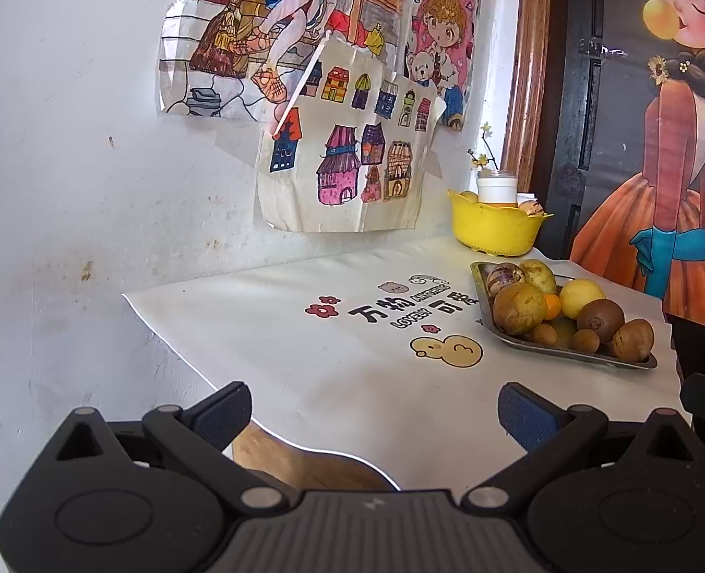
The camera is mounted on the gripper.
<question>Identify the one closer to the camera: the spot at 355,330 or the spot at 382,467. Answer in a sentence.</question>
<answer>Comparing the spot at 355,330 and the spot at 382,467, the smaller distance from the camera belongs to the spot at 382,467.</answer>
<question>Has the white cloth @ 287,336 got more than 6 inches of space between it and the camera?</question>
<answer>yes</answer>
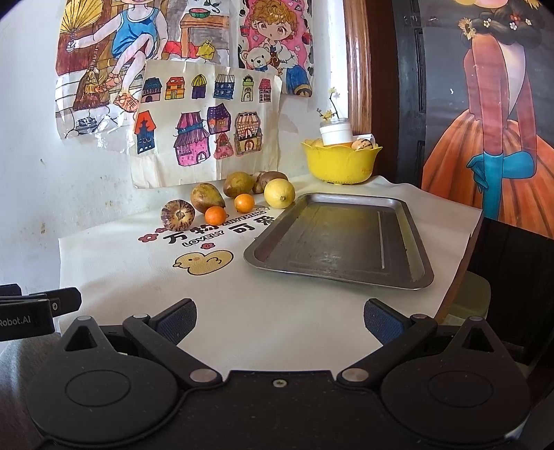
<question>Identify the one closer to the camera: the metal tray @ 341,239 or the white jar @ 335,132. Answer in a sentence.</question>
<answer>Comparing the metal tray @ 341,239 and the white jar @ 335,132, the smaller distance from the camera belongs to the metal tray.</answer>
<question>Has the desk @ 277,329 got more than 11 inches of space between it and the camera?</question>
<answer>no</answer>
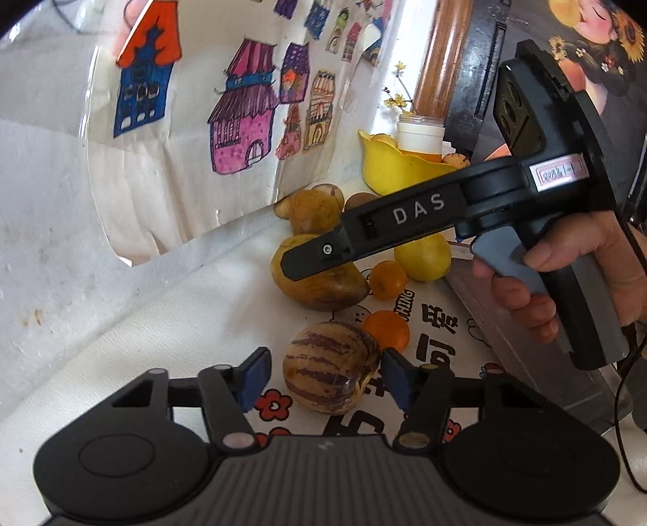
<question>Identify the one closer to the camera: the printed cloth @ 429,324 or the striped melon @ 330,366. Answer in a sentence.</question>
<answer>Comparing the printed cloth @ 429,324 and the striped melon @ 330,366, the smaller distance from the camera belongs to the striped melon.</answer>
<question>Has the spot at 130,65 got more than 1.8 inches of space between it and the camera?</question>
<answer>yes</answer>
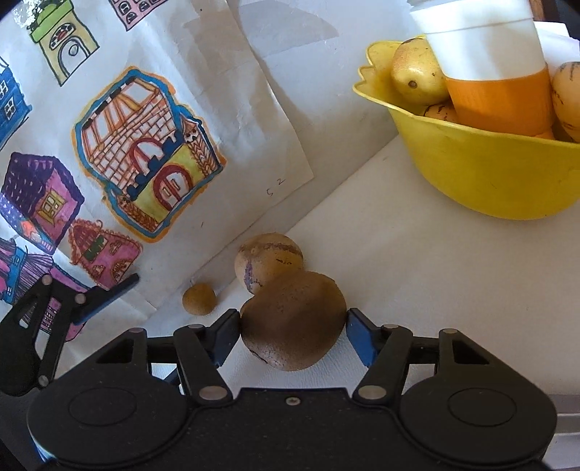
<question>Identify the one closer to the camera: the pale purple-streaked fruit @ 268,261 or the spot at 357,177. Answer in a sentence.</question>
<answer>Comparing the pale purple-streaked fruit @ 268,261 and the spot at 357,177, the smaller distance from the camera belongs to the pale purple-streaked fruit @ 268,261.</answer>
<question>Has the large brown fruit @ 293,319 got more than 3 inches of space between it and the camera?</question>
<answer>yes</answer>
